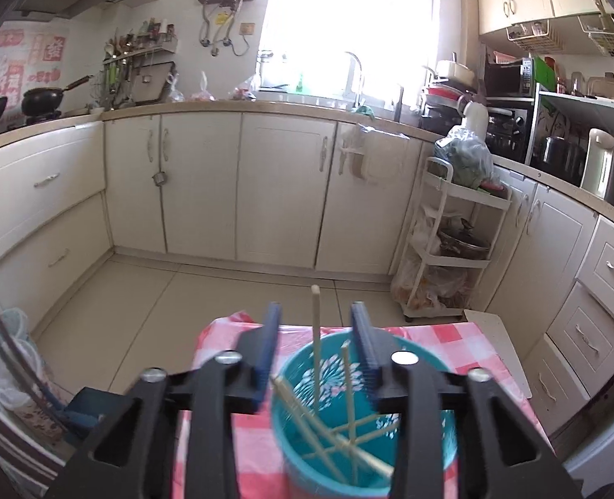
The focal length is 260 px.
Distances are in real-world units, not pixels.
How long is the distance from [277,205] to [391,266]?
0.610 m

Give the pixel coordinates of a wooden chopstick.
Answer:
(315, 340)

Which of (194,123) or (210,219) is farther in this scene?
(210,219)

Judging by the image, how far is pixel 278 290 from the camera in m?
1.130

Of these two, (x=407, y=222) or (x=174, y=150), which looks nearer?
(x=174, y=150)

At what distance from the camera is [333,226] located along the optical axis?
3.558 ft

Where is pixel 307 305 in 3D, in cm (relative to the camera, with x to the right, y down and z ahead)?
(0.1, 23.8, 107.1)

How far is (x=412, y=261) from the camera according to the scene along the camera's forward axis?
0.986 meters

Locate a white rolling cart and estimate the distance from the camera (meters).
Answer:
(452, 260), 0.883 meters

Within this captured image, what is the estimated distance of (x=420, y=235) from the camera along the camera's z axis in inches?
36.44

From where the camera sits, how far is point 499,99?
0.915 m

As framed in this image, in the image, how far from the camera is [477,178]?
72.6cm

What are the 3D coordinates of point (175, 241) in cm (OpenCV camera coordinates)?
(-63.3, -3.5, 111.5)

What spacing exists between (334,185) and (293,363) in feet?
2.972

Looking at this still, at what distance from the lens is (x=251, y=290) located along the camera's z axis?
1.107m

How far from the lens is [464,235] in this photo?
917mm

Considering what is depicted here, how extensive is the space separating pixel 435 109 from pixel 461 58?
1.633 ft

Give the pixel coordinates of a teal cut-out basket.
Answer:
[377, 462]

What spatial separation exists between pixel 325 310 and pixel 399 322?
325 mm
